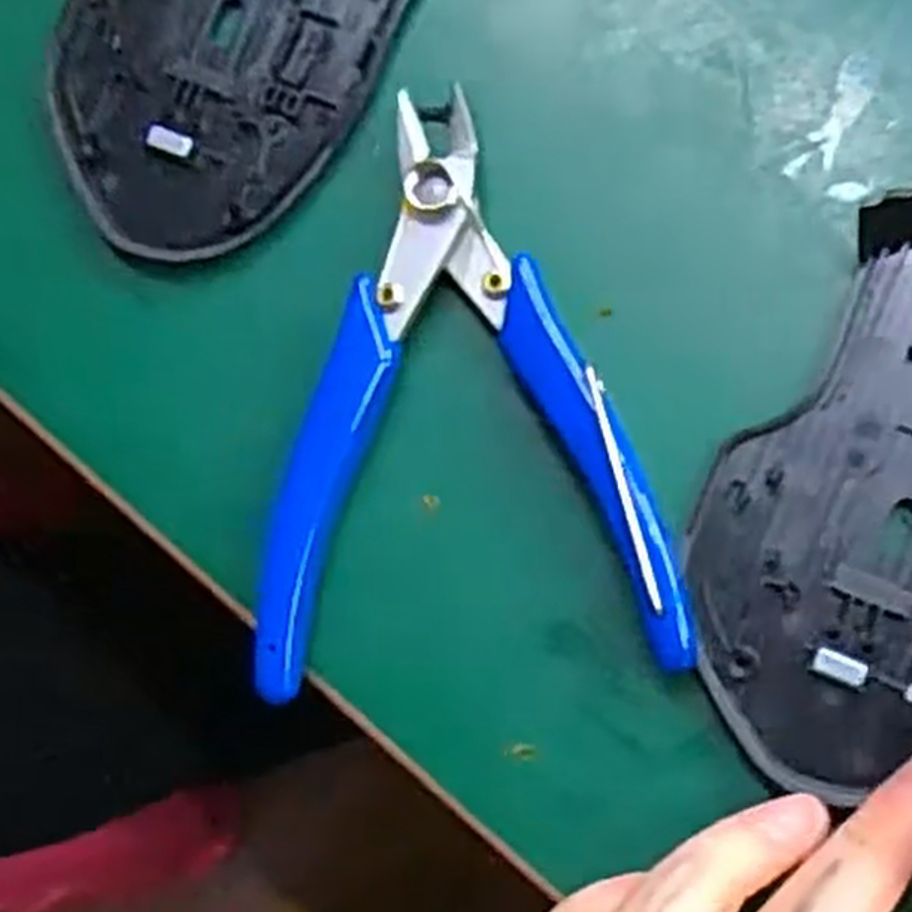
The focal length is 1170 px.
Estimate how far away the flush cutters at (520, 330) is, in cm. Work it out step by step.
Edges: (404, 91), (689, 669)
Real span ≈ 13.3 cm
Span in the image = √((689 - 404)² + (669 - 91)²) = 644 px
Distance = focal length × real span / span in the image = 1170 × 13.3 / 644 = 24.2 cm
